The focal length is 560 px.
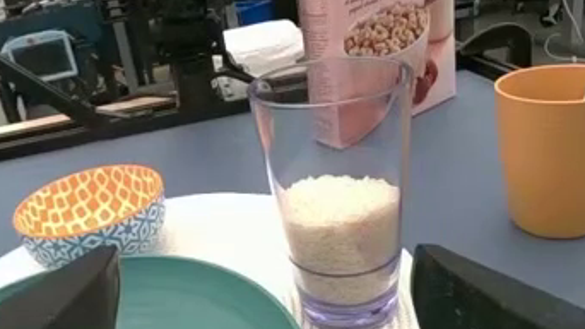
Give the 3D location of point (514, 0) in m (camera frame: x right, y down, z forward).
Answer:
(1.500, -1.126, 4.076)

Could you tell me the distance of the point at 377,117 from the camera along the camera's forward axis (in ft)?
0.881

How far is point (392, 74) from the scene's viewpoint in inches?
11.74

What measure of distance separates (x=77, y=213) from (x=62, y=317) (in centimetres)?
37.5

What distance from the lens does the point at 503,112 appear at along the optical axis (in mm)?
388

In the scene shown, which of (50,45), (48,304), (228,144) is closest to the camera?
(48,304)

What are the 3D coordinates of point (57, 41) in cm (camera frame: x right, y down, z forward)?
(-106.3, -55.4, 237.5)

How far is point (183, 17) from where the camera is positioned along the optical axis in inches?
26.64

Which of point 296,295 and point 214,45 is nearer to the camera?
point 296,295

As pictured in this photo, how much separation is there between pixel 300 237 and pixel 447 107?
402 millimetres

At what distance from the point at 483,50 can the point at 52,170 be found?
1.928 feet

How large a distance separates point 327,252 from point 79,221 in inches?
8.38

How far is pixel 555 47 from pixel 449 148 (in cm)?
345.6

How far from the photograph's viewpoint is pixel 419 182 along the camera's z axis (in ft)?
1.629

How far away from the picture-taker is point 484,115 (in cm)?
61.9

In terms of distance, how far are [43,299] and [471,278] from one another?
0.214 ft

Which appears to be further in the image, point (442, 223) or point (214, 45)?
point (214, 45)

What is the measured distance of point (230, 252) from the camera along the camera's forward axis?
1.383 feet

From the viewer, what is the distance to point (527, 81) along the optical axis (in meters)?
0.406

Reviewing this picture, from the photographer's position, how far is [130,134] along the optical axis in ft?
2.343

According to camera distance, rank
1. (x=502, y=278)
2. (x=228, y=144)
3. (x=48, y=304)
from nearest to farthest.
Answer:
1. (x=48, y=304)
2. (x=502, y=278)
3. (x=228, y=144)

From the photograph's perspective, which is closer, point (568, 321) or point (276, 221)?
point (568, 321)

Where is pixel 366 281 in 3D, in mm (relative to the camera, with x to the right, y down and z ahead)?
(39, 64, 311)
